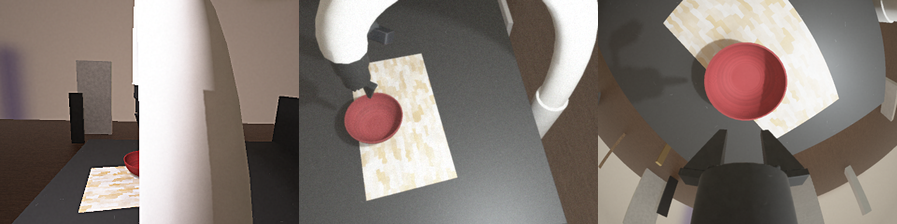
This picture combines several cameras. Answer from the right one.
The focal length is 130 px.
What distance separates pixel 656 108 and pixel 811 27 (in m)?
0.43

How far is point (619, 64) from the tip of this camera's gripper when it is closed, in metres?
0.41

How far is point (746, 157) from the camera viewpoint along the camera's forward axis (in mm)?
386

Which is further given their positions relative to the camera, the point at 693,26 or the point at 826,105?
the point at 826,105

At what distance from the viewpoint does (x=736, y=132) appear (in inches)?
12.98

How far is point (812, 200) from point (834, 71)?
95.64 inches

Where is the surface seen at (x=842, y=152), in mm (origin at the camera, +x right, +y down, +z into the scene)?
(1768, 756, 1813)

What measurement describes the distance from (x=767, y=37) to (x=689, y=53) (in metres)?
0.16

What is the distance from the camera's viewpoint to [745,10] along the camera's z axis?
0.18 m

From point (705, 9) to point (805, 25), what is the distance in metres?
0.20

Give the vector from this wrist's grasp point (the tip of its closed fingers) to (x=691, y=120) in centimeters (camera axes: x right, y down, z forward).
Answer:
(-14.3, 0.3, 19.2)

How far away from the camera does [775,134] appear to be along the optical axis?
332 millimetres

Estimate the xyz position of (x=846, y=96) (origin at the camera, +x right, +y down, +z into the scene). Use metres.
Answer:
(0.271, -0.041, 0.271)

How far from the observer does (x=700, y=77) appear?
251 mm

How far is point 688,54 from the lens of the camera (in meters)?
0.22

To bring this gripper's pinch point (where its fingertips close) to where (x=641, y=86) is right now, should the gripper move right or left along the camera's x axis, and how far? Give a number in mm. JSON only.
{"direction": "left", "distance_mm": 282}

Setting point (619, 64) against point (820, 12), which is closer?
point (820, 12)

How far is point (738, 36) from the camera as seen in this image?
208mm

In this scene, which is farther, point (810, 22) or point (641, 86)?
point (641, 86)

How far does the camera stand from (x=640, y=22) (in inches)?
6.53

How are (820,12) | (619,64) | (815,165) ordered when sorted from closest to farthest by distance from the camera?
(820,12) → (619,64) → (815,165)

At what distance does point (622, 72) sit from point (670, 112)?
208 mm

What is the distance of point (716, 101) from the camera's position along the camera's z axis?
23.5cm

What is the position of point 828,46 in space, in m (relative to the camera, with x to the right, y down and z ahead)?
(0.175, -0.141, 0.210)

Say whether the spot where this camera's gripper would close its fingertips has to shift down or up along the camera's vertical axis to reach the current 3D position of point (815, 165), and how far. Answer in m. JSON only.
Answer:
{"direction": "down", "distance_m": 0.964}

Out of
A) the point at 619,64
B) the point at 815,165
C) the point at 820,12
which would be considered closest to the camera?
the point at 820,12

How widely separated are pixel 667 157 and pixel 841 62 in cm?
249.5
